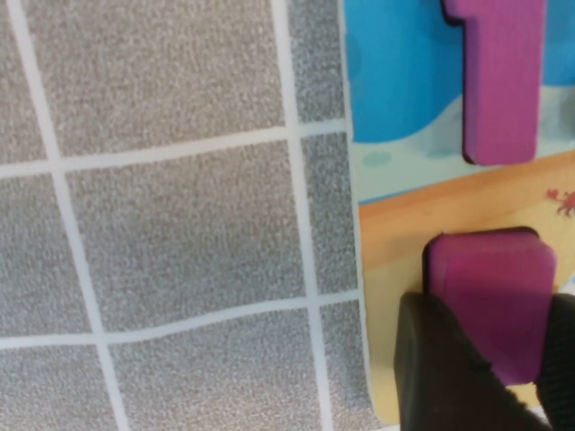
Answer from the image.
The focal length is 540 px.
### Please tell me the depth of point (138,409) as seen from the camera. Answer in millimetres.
129

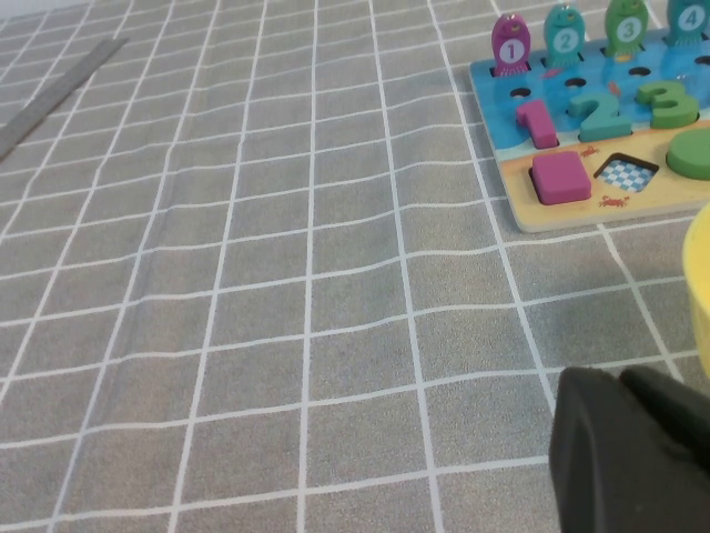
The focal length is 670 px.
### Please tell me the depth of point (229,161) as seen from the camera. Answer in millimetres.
428

